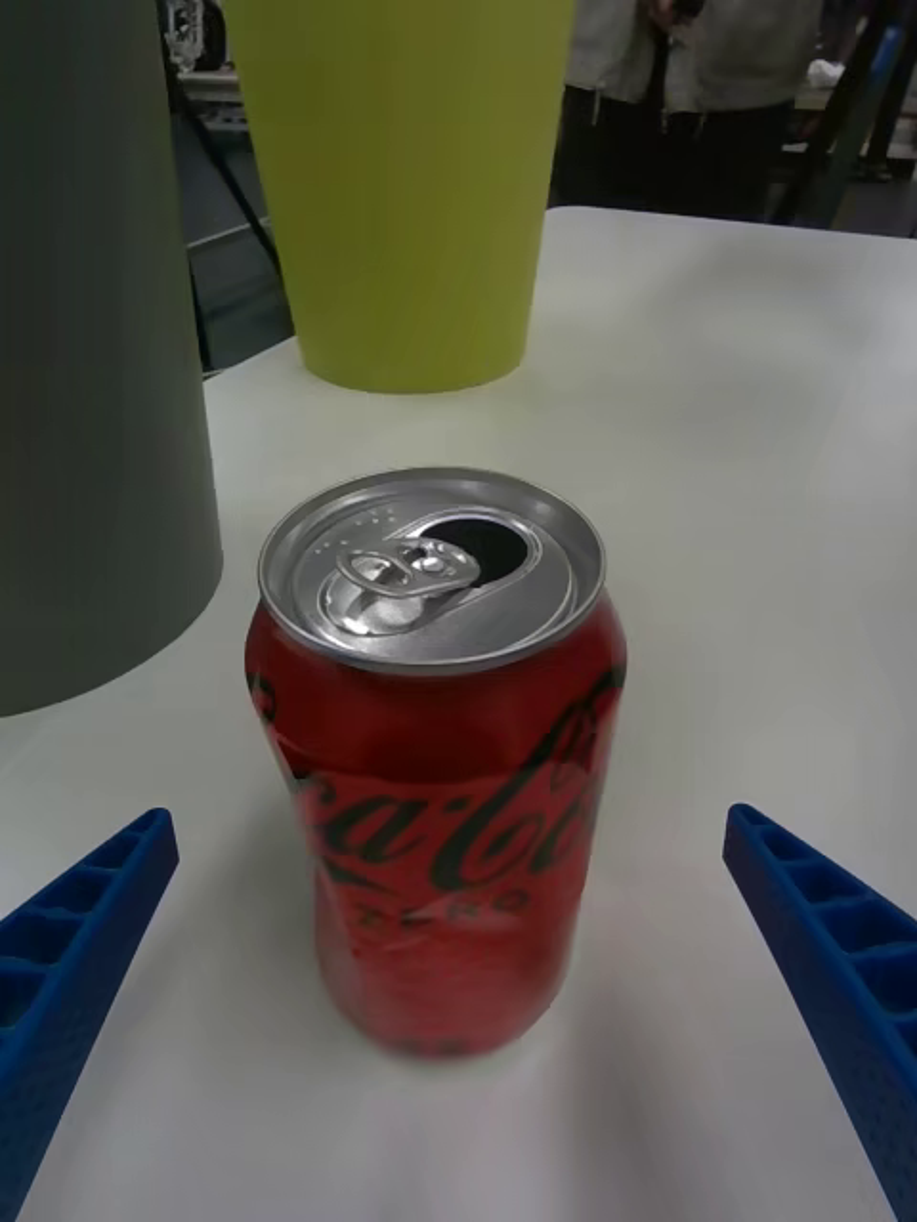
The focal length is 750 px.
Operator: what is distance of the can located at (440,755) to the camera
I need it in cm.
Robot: around 10.6 cm
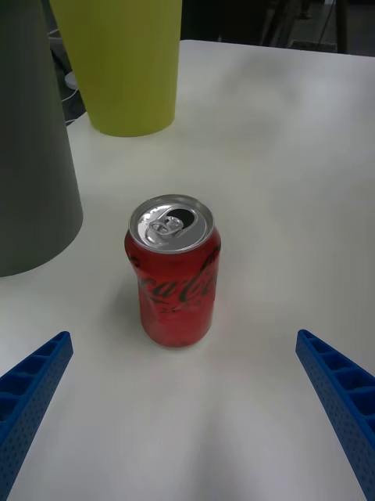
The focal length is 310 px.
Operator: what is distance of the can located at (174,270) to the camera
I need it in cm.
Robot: around 18.6 cm
